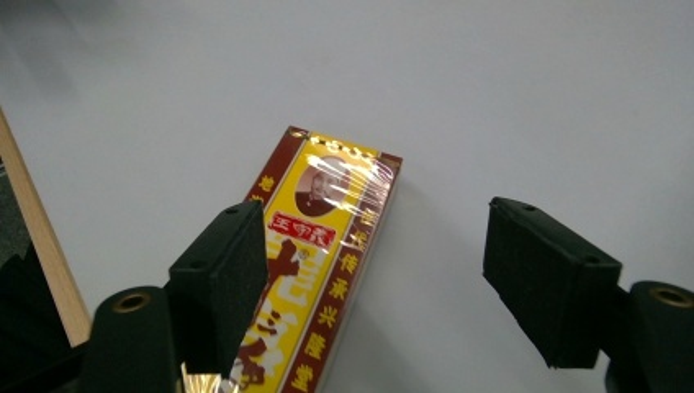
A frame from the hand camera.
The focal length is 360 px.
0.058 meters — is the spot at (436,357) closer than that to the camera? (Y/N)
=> N.
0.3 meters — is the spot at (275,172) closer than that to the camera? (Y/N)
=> Y.
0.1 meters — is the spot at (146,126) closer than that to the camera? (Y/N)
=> N.
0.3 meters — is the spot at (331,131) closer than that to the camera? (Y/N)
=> Y.
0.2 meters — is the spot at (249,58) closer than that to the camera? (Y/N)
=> N.
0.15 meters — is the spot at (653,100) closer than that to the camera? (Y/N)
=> N.
